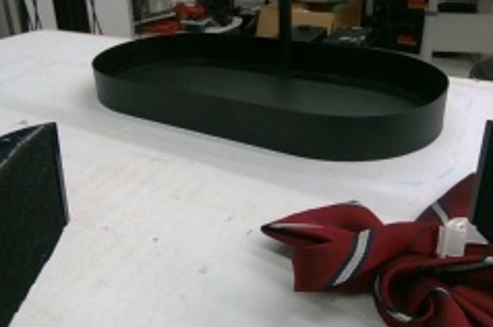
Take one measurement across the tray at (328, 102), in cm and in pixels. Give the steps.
Actual span ≈ 25.3 cm
Edge pixels: (96, 77), (442, 114)
Apparent span = sqrt((442 - 96)^2 + (114 - 77)^2) = 348 px
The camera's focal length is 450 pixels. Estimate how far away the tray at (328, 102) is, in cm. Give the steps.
Distance = focal length * actual span / apparent span = 450 * 25.3 / 348 = 32.7 cm
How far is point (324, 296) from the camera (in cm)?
17.5
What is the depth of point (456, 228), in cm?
16.9
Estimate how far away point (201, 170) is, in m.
0.270
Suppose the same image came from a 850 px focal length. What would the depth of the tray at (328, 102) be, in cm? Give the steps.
Distance = focal length * actual span / apparent span = 850 * 25.3 / 348 = 61.8 cm
